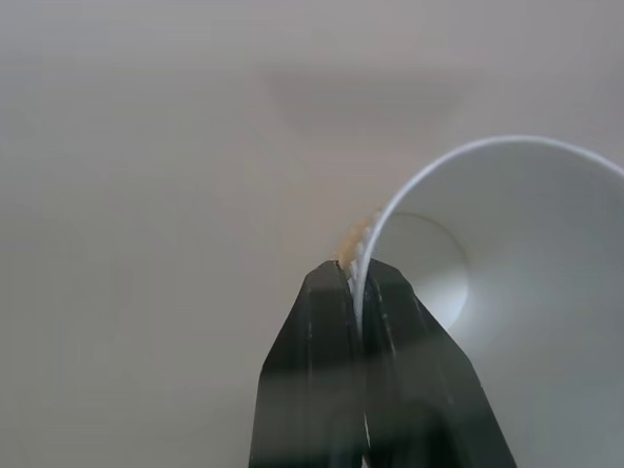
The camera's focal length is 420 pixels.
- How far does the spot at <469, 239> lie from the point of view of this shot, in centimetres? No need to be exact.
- That's 14 centimetres.
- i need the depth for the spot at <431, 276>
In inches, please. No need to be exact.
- Looks like 6 inches.
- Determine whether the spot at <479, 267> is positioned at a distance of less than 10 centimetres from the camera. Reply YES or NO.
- NO.
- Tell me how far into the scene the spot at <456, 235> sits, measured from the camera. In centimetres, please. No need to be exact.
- Maybe 14 centimetres.
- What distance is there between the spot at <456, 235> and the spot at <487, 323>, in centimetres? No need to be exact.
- Roughly 3 centimetres.
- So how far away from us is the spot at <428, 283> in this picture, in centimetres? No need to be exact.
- Depth: 14 centimetres.
